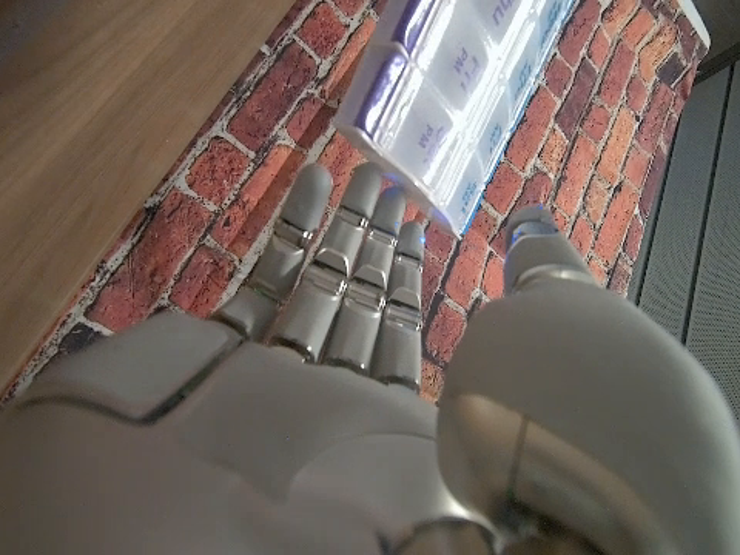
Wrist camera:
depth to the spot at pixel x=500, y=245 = 25.9 in
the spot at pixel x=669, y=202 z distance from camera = 59.9 in
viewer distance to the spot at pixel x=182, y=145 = 18.1 in
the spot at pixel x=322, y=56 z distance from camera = 22.5 in
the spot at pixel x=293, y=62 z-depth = 21.7 in
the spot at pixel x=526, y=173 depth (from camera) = 26.6 in
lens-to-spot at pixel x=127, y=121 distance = 13.1 in
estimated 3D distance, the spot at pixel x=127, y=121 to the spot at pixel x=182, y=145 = 5.1 in
